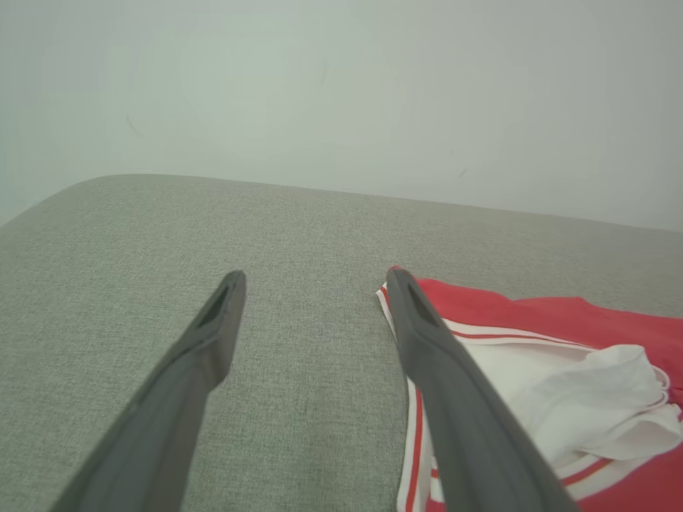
Taking 60 centimeters as the threshold, is pixel [142, 285] beyond it from the camera? (yes/no)
Answer: No.
Based on this photo, what's the distance between pixel [142, 285] and pixel [375, 92]? No need to be exact.
Answer: The straight-line distance between pixel [142, 285] and pixel [375, 92] is 47 centimeters.
Pixel [472, 163] and pixel [49, 375]: which of them is farther from the lens?
Answer: Given pixel [472, 163] and pixel [49, 375], the farther one from the lens is pixel [472, 163].
Between pixel [491, 134] and pixel [450, 483], which is nearer the lens?
Answer: Of pixel [450, 483] and pixel [491, 134], the lower depth value goes to pixel [450, 483].
